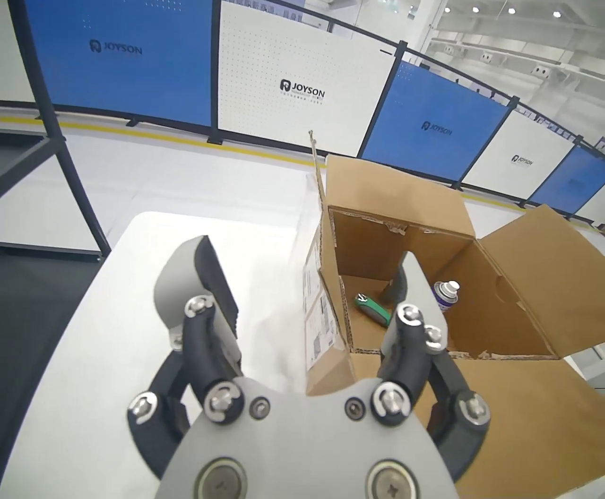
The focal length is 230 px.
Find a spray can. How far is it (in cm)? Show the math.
Position in the image: (446, 291)
Endpoints: (445, 282), (447, 309)
Apparent size = √((447 − 445)² + (309 − 282)²) = 27 px
Real size ≈ 4.5 cm
Distance = focal length × real size ÷ apparent size = 230 × 4.5 ÷ 27 = 38.3 cm
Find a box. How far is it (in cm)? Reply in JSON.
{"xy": [530, 305], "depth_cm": 31.3}
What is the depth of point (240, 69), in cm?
184.4
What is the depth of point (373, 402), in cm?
5.9
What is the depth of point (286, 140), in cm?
231.4
